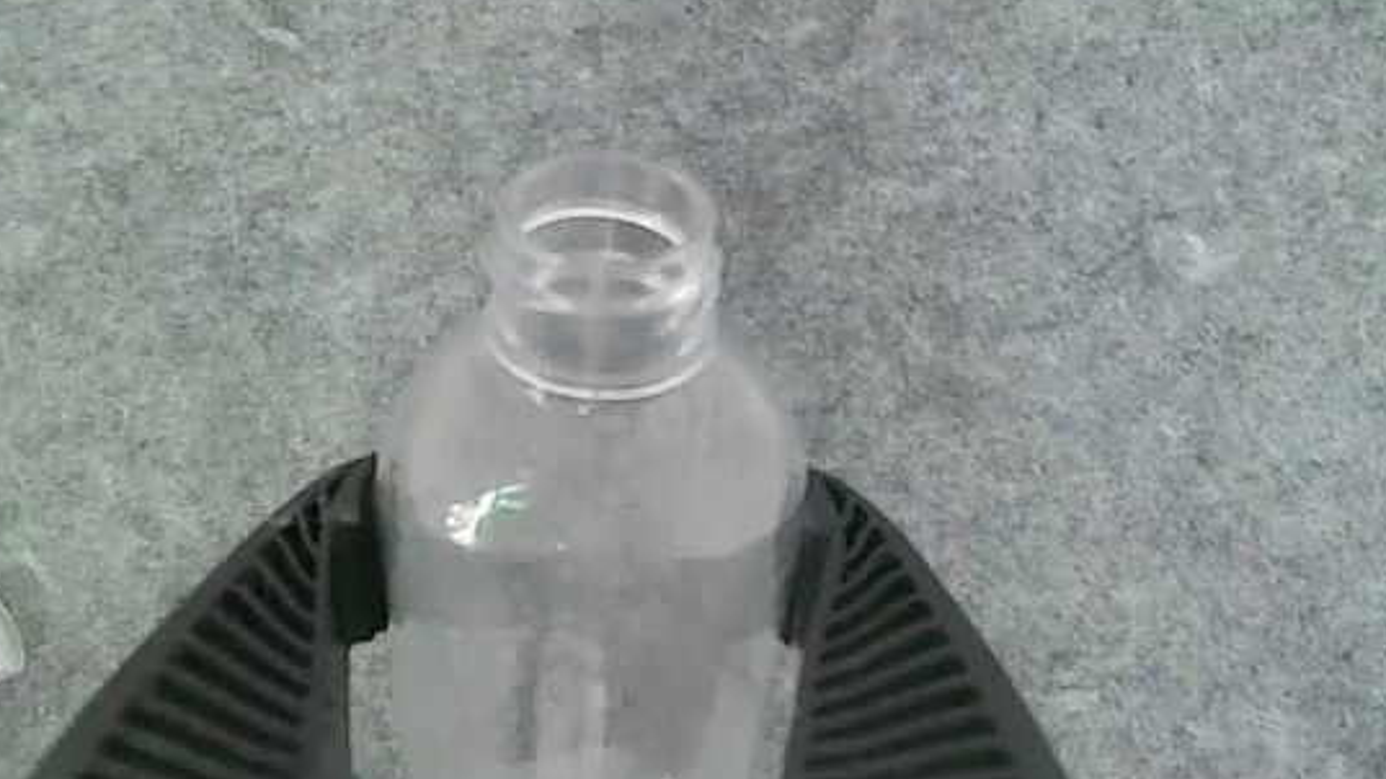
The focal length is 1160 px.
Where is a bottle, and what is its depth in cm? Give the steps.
Position in the image: (592, 470)
Edges: (385, 542), (788, 542)
Size in pixels = 788 - 385 = 403 px
True size: about 4.2 cm
Distance from the camera = focal length * true size / size in pixels = 1160 * 4.2 / 403 = 12.1 cm
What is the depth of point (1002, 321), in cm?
28.5
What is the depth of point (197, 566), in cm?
25.7
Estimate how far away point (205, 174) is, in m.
0.282
